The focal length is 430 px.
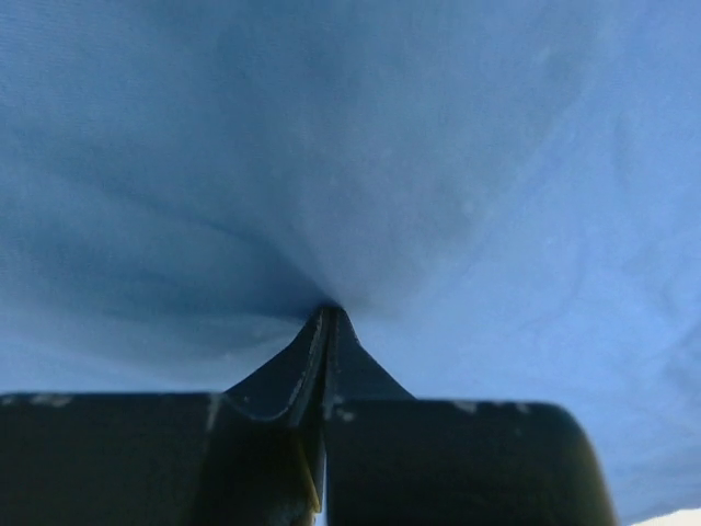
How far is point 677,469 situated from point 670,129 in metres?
0.467

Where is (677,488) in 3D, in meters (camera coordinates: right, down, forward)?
(0.391, 0.261, 0.506)

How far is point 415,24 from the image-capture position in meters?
0.080

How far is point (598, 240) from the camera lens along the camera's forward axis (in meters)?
0.135

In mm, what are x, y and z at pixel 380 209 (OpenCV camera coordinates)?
(8, -15, 113)

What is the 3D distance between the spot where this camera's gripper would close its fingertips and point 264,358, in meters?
0.031

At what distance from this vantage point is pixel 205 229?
11.0 centimetres

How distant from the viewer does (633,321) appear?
179 mm

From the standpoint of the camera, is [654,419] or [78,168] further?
[654,419]

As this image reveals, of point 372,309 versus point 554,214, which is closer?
point 554,214

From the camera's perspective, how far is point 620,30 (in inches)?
3.39

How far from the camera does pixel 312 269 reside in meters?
0.128

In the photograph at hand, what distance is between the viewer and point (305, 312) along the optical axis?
14.3 cm

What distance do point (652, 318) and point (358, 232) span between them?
0.468 feet

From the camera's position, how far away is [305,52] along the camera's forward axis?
8.2 cm

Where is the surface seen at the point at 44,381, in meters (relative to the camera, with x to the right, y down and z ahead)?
(-0.104, 0.039, 0.145)

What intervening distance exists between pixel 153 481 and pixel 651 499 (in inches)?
27.60

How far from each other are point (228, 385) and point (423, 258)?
0.298 ft

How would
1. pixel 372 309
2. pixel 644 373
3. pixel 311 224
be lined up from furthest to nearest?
pixel 644 373 > pixel 372 309 > pixel 311 224

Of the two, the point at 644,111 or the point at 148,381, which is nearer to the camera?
the point at 644,111

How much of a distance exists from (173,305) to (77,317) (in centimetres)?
2.8

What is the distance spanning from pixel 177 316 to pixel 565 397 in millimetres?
206

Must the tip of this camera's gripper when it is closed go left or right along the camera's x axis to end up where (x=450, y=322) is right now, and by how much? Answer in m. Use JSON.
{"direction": "right", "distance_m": 0.043}

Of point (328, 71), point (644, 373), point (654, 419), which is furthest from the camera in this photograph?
point (654, 419)

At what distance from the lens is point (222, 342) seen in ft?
0.476

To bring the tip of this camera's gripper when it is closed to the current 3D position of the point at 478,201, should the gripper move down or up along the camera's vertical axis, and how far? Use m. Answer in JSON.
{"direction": "up", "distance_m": 0.035}

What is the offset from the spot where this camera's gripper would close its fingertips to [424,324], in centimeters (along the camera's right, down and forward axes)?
(3.3, 0.4, 0.9)
